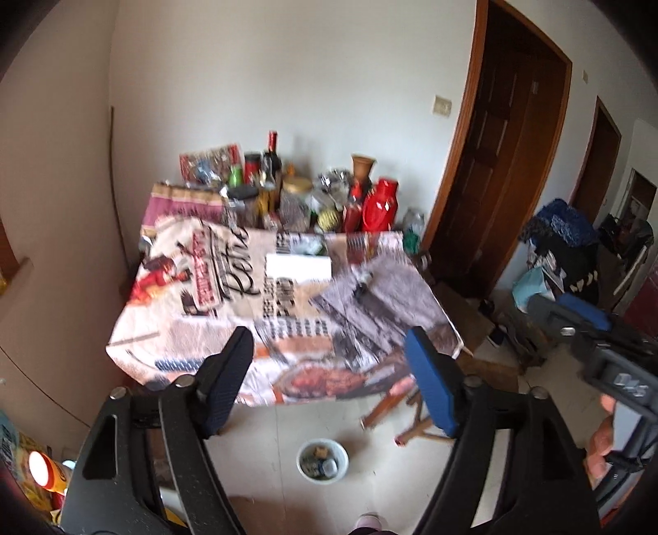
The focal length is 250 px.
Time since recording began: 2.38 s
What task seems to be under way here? Someone seems to be using hand-held grippers to handle a grey cloth on a covered table.
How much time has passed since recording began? 2.38 s
Less than 230 cm from the camera: is that where the point at <466, 307> is? Yes
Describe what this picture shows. Black gripper arms reach towards a table with a printed cover, which holds a crumpled grey cloth and a row of jars and bottles against a pale wall, with a wooden door to the right.
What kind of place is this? A room in a home
